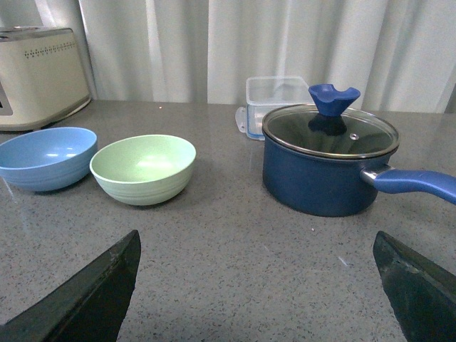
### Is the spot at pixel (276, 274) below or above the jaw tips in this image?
below

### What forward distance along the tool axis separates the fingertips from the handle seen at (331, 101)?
0.248 m

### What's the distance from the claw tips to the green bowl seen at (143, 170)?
0.346 m

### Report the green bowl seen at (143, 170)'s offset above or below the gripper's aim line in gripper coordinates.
down 0.135 m

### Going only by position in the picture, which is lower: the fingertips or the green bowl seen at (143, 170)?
the fingertips

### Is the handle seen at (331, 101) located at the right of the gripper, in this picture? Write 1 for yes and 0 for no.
1

